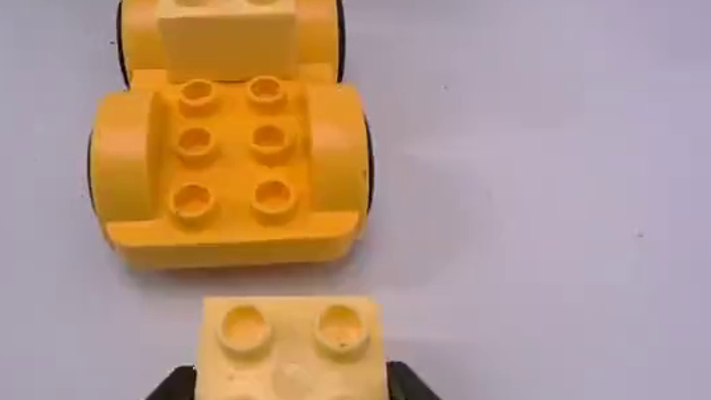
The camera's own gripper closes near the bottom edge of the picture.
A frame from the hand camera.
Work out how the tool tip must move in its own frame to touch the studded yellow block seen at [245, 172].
left 1.0 centimetres; up 3.0 centimetres; forward 3.3 centimetres

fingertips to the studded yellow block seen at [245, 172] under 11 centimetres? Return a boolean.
true

